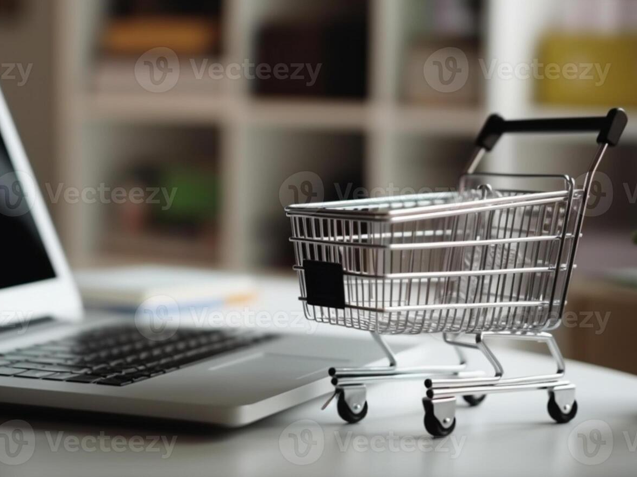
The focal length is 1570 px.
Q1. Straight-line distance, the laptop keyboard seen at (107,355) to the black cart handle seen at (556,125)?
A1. 23.7 centimetres

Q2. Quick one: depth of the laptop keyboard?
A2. 74.4 centimetres

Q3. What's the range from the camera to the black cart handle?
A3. 72.3 centimetres

